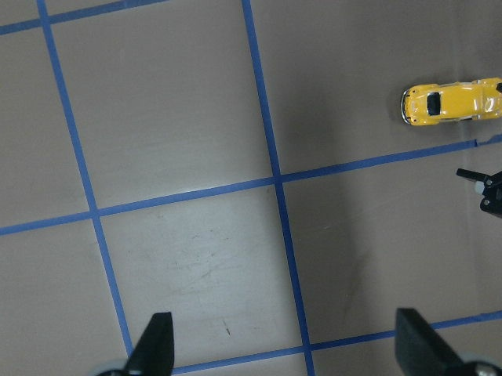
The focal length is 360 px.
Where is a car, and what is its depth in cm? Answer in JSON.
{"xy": [433, 103], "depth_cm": 41.6}
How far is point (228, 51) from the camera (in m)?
0.438
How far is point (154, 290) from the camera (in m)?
0.489
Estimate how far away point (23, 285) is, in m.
0.487
